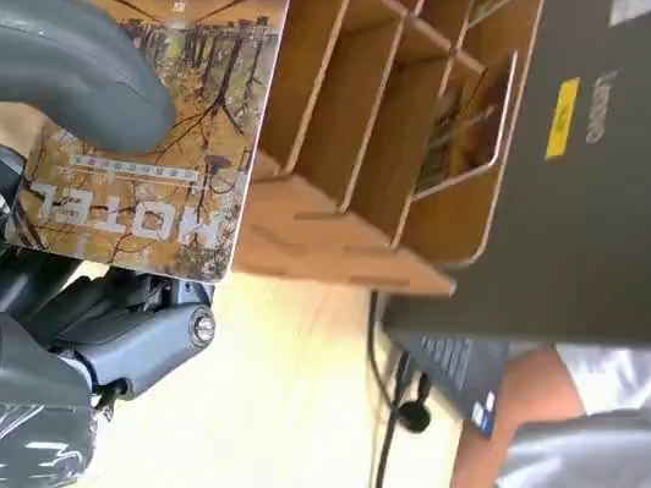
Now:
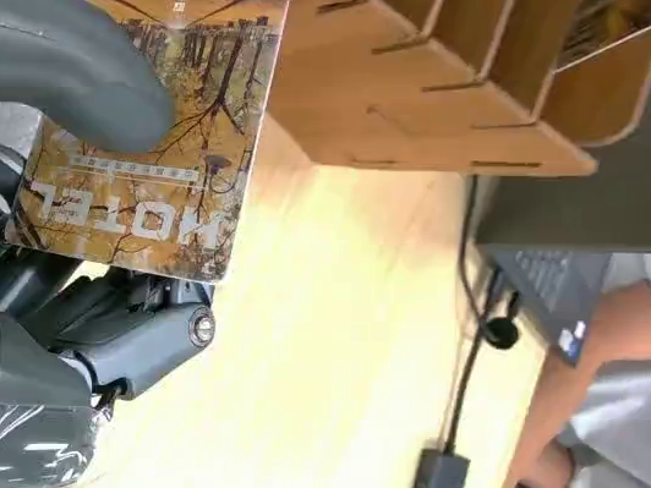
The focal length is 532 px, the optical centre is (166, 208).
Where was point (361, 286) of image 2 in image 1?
[269, 385]
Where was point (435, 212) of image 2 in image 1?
[340, 302]
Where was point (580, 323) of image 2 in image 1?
[490, 394]
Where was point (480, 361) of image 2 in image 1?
[396, 443]
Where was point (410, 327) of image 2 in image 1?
[323, 419]
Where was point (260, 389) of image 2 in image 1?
out of view
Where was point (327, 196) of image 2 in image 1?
[229, 298]
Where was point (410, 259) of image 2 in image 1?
[318, 352]
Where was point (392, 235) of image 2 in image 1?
[298, 330]
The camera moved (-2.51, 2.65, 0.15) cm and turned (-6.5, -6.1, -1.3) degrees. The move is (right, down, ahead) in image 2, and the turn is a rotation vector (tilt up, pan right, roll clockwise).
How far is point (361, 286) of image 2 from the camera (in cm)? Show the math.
Same point in image 1: (269, 385)
Lens distortion: small
With the camera's turn undone = (269, 385) rotated by (6.5, 6.1, 1.3) degrees = (322, 327)
Parallax in y = 327 − 286 = 41 px
Pixels from centre = 327 − 208 = 119 px
Depth = (focal length × move down − pixels from centre × move ahead) ÷ parallax = (532 × 2.65 − 119 × 0.15) ÷ 41 = (1409.8 − 17.85) ÷ 41 = 1391.95 ÷ 41 = 34.0 cm
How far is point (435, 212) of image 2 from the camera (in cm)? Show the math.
Same point in image 1: (340, 302)
Lens distortion: small
With the camera's turn undone = (340, 302) rotated by (6.5, 6.1, 1.3) degrees = (401, 248)
Parallax in y = 248 − 212 = 36 px
Pixels from centre = 248 − 208 = 40 px
Depth = (focal length × move down − pixels from centre × move ahead) ÷ parallax = (532 × 2.65 − 40 × 0.15) ÷ 36 = (1409.8 − 6) ÷ 36 = 1403.8 ÷ 36 = 39.0 cm
